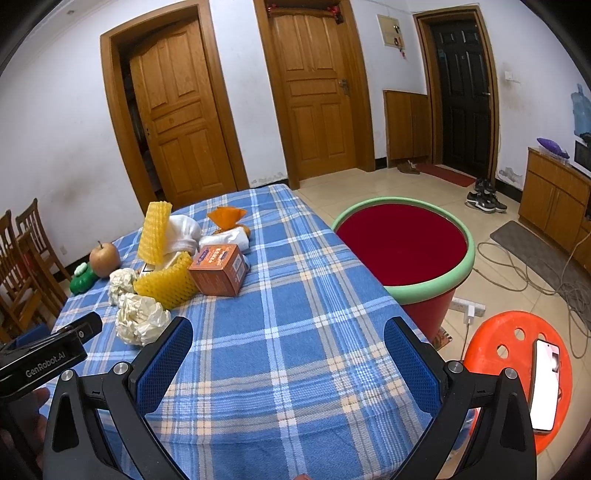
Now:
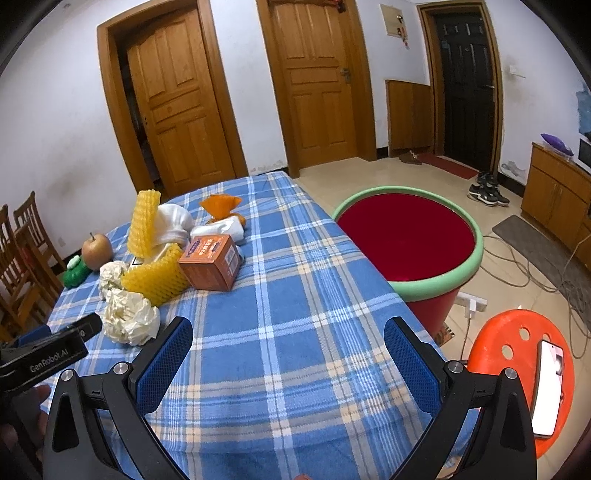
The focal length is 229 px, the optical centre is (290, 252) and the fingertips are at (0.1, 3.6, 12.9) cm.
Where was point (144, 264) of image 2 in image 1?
[156, 271]
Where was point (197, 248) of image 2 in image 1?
[206, 256]
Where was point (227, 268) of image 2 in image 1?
[235, 275]
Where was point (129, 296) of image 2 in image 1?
[142, 300]
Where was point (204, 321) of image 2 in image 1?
[213, 324]
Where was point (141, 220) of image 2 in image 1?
[153, 229]
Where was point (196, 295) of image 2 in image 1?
[205, 300]
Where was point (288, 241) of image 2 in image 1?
[290, 250]
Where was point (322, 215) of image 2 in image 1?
[322, 226]
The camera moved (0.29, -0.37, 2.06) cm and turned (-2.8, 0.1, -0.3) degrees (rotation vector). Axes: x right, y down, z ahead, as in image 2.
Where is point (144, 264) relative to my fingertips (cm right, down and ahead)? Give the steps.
Match in image 1: (156, 271)
Lens distortion: too large to triangulate
Depth by eye ≈ 22.7 cm
Right of the camera ≈ -17.0 cm
Down from the camera ≈ 1.4 cm
From the fingertips = (right, down, depth) − fingertips = (-17.0, 1.4, 22.7) − (0.1, 3.6, 12.9) = (-17.1, -2.2, 9.8) cm
Between the fingers? no
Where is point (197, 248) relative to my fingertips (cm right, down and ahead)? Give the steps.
Match in image 1: (206, 256)
Lens distortion: small
With the camera's turn undone = (206, 256) rotated by (2.8, -0.1, 0.3) degrees = (206, 244)
Parallax in x = 206 − 197 = 9 px, too small to triangulate
Depth by eye ≈ 22.9 cm
Right of the camera ≈ -9.9 cm
Down from the camera ≈ -0.4 cm
From the fingertips = (right, down, depth) − fingertips = (-9.9, -0.4, 22.9) − (0.1, 3.6, 12.9) = (-10.0, -4.0, 10.0) cm
Between the fingers? no
